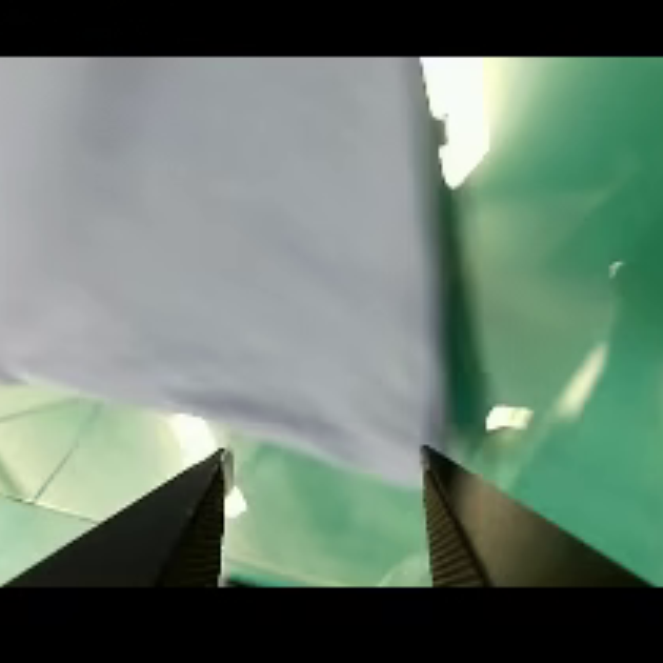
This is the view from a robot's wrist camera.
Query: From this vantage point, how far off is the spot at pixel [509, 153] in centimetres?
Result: 17.5
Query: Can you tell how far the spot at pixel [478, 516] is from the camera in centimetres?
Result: 13.4
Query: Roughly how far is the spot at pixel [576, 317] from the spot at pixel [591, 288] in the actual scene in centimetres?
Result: 1.0
